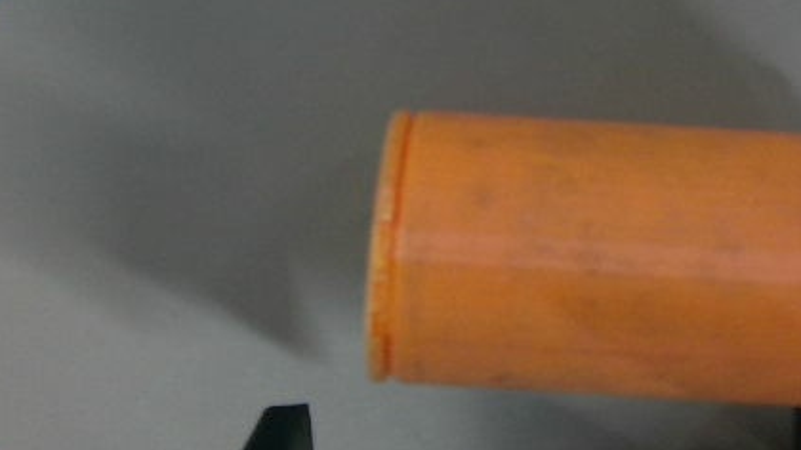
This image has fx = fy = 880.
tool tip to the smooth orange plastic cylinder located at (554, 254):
4.6 cm
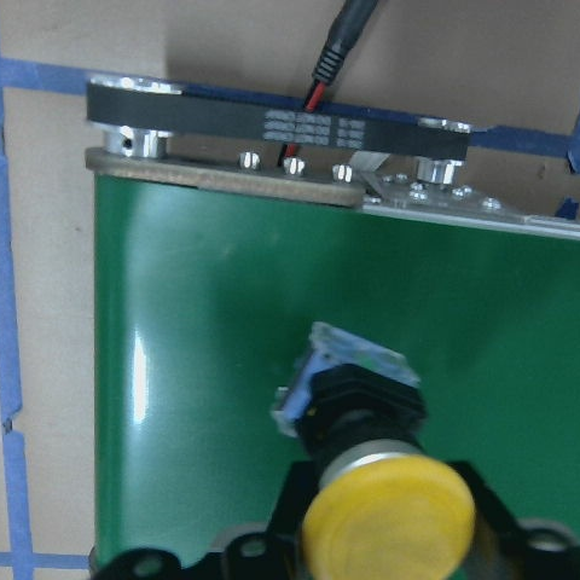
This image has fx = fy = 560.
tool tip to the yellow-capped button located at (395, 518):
3.3 cm
